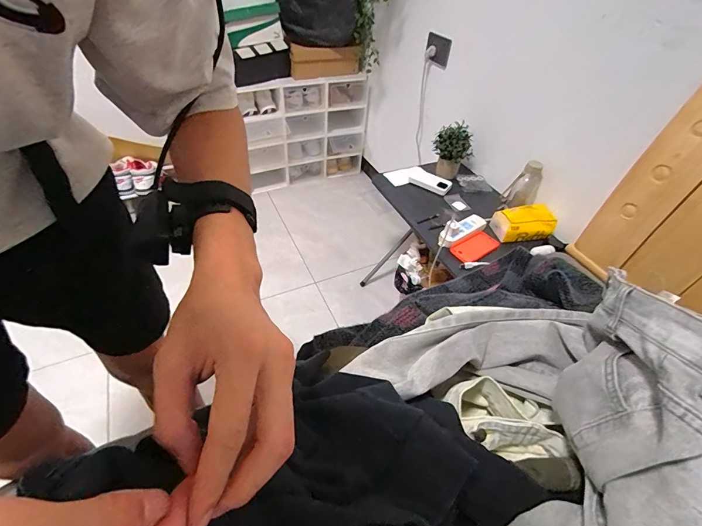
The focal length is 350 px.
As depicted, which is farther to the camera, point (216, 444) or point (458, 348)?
point (458, 348)

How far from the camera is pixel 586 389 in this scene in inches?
14.21

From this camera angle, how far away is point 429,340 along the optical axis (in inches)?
18.23

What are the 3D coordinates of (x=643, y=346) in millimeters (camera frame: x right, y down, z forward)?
(277, 79, 330)

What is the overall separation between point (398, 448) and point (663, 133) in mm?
874

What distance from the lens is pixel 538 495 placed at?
36.2 centimetres

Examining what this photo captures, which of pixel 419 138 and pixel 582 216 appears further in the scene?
pixel 419 138

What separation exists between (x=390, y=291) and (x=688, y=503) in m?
1.308

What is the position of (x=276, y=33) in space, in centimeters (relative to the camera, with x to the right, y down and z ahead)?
(-35.3, -108.7, 164.9)

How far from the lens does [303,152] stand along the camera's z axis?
1.989 meters

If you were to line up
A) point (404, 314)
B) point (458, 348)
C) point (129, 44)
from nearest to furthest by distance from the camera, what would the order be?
point (129, 44) → point (458, 348) → point (404, 314)

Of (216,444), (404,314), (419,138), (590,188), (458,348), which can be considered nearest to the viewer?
(216,444)

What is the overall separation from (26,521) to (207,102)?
1.090 feet

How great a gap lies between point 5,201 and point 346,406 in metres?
0.419

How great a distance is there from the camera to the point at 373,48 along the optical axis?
5.120 ft

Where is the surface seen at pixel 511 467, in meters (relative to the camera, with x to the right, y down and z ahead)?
(0.171, 0.218, 0.370)

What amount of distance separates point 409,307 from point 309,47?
1529 millimetres

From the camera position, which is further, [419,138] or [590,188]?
[419,138]

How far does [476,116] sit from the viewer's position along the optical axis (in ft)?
4.230

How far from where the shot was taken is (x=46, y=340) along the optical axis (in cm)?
116.9

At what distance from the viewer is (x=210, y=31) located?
0.303 meters

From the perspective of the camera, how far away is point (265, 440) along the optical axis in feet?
0.616

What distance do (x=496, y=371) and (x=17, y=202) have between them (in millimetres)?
604
